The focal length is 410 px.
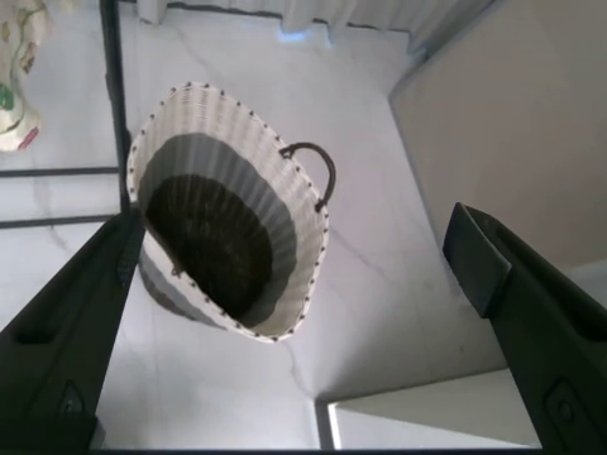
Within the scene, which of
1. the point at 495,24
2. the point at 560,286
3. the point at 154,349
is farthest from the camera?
the point at 495,24

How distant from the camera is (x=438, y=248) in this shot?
146.5 cm

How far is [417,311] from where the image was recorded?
4.464ft

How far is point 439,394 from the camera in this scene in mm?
1024

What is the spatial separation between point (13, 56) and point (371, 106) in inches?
49.96

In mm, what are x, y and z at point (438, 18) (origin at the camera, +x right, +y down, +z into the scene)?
(511, -800, 1606)

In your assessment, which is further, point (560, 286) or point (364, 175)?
point (364, 175)

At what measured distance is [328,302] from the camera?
125.2 centimetres

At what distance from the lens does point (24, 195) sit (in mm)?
1034

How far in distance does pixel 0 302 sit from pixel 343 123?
3.913ft

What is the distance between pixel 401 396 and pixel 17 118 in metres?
1.024

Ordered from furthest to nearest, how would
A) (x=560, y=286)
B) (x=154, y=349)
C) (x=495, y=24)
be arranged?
(x=495, y=24), (x=154, y=349), (x=560, y=286)

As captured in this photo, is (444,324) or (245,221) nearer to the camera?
(245,221)

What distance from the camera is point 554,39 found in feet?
3.638

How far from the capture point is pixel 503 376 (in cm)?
119.8

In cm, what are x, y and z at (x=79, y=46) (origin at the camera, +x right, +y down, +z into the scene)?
(-70.4, -57.1, 121.6)

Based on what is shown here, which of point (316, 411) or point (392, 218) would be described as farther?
point (392, 218)

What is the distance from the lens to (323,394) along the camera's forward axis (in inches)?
45.74

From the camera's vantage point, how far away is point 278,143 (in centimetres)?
83.7

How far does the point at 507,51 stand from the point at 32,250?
142.4cm

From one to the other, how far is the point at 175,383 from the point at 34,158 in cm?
73.1

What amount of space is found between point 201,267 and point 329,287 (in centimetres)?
39.5

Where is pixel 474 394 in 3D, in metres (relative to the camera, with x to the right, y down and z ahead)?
(0.396, 0.390, 0.983)
